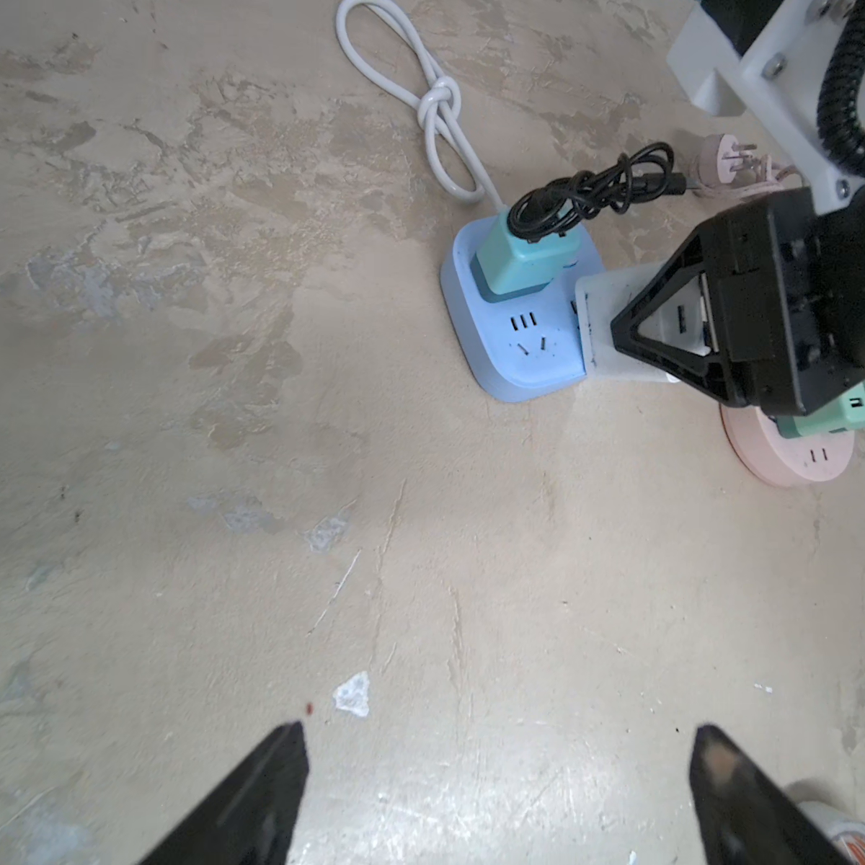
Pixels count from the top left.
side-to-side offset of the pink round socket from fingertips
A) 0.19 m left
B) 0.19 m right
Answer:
B
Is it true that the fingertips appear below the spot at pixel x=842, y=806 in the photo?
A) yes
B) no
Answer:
B
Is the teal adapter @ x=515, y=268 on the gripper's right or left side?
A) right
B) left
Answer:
A
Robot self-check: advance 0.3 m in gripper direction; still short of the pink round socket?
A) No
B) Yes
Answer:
A
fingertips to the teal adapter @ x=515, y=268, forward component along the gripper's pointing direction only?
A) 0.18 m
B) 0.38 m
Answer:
A
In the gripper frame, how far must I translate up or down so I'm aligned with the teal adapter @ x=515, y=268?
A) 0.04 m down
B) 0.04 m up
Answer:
B
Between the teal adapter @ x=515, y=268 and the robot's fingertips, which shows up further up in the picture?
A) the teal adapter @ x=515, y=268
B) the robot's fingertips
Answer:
A
